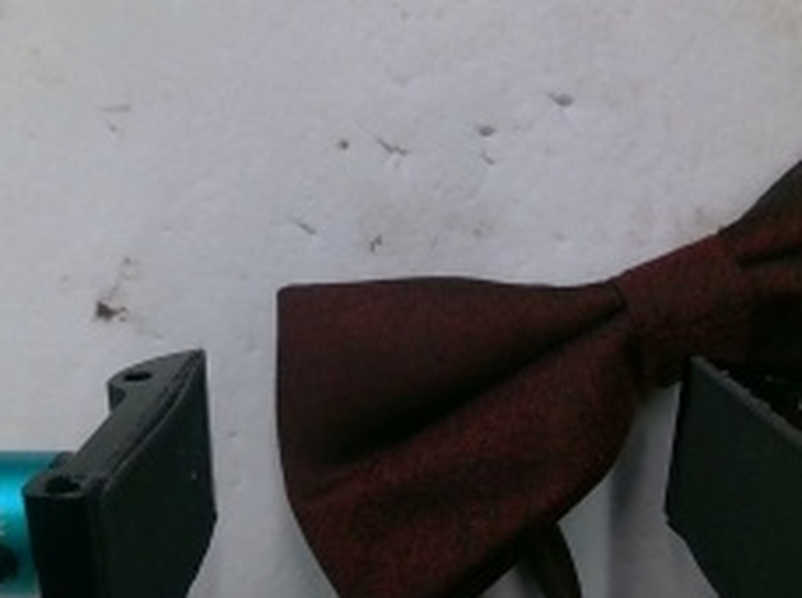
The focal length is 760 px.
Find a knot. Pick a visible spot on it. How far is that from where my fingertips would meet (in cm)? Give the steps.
Where the fingertips would meet: at (432, 416), depth ≈ 11.4 cm
Knot: at (691, 295), depth ≈ 10.0 cm
Forward = object depth - fingertip depth = 10.0 - 11.4 = -1.4 cm
Right of the fingertips ≈ 3.3 cm
Down from the fingertips ≈ -1.7 cm
Straight-line distance = √(forward² + right² + down²) = √((-1.4)² + 3.3² + (-1.7)²) = 4.0 cm
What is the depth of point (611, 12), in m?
0.133
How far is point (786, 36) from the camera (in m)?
0.126
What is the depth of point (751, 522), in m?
0.079
